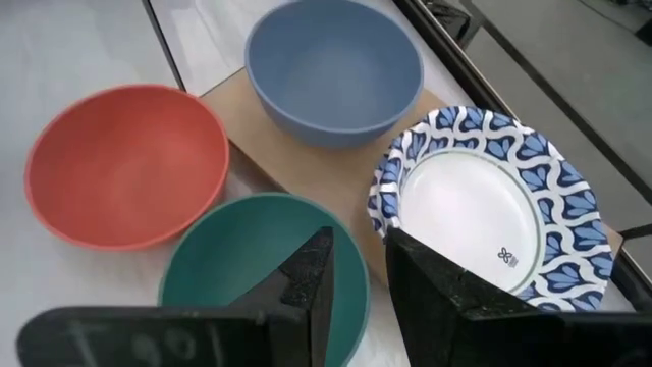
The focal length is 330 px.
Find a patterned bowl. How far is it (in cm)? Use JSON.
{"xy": [479, 188], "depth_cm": 31.8}
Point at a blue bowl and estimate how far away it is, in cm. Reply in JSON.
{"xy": [333, 60], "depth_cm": 33.3}
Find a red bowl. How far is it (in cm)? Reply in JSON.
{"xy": [125, 171], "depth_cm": 31.9}
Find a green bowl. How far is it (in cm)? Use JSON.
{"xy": [238, 243], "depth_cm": 29.3}
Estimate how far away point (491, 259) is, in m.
0.279
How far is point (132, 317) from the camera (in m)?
0.034
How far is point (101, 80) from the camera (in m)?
0.375
